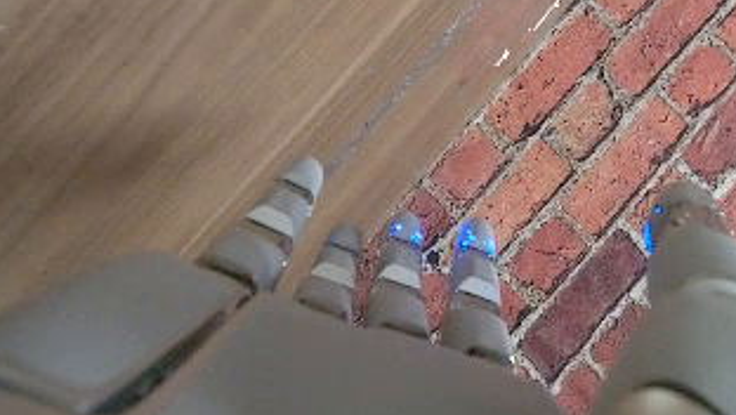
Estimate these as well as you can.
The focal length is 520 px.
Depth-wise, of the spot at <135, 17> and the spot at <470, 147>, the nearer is the spot at <135, 17>.
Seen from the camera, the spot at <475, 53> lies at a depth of 45.6 centimeters.
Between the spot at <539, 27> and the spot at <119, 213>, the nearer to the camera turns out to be the spot at <119, 213>.
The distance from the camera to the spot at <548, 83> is 61.9 centimeters.
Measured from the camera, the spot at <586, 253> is 58.9 centimeters away.
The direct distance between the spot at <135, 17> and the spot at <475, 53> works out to 33.5 centimeters.
